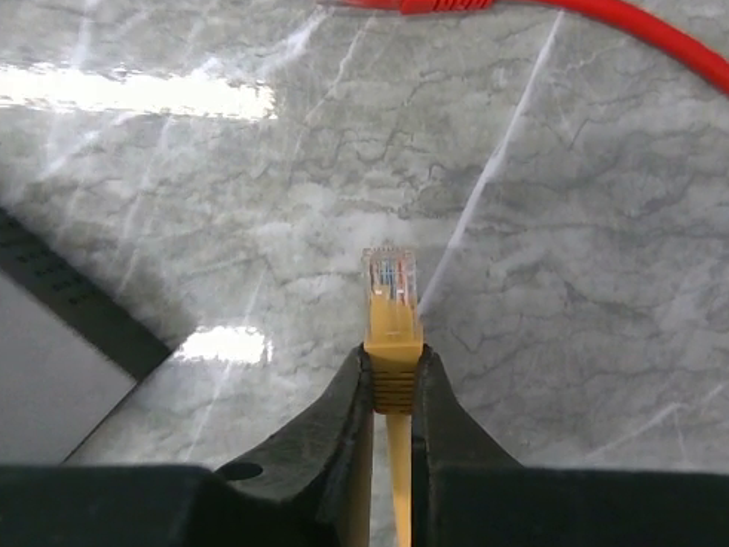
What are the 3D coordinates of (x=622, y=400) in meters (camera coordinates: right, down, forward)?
(0.077, 0.038, 0.167)

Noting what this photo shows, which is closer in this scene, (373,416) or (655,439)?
(373,416)

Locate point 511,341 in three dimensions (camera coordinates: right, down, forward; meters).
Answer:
(0.042, 0.019, 0.164)

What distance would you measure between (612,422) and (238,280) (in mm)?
117

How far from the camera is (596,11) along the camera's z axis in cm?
14.4

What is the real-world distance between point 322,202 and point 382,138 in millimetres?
23

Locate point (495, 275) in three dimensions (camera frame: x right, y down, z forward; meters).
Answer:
(0.036, 0.001, 0.160)

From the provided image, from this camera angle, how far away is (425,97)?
5.98 inches

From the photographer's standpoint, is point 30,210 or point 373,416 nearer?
point 373,416

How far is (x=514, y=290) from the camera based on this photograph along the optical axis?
16.1cm

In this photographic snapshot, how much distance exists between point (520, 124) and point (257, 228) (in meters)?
0.07

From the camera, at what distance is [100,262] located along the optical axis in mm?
161

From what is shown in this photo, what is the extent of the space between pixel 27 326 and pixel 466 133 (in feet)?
0.38

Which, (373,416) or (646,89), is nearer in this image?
(373,416)

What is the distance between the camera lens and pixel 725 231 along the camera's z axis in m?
0.16

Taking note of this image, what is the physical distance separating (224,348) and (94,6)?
9.1cm

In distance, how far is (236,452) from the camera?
0.17 m

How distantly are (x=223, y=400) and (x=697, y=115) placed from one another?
0.15 m

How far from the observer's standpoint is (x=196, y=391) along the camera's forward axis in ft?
0.55

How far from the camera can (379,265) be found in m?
0.13

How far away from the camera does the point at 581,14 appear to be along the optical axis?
146 mm
